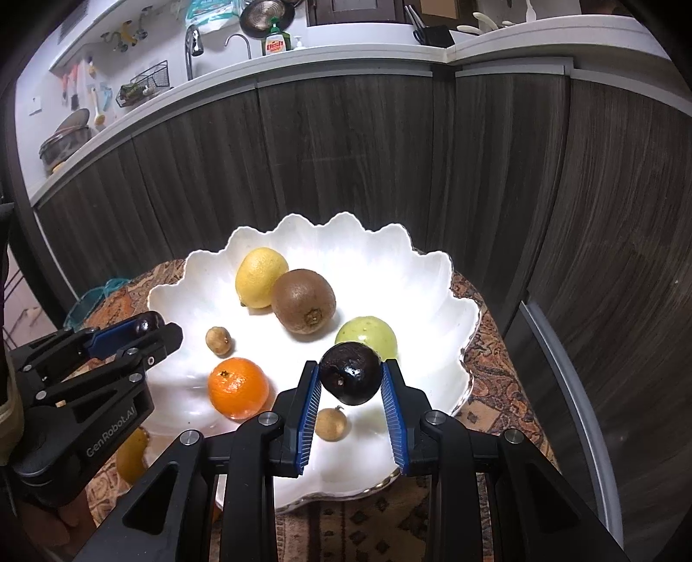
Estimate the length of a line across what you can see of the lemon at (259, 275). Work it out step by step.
Real span ≈ 6.2 cm
Edges: (244, 305), (273, 249)
Apparent span = √((273 − 244)² + (305 − 249)²) = 63 px
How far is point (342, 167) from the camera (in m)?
0.583
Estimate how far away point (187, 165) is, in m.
0.540
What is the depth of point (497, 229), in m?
0.397
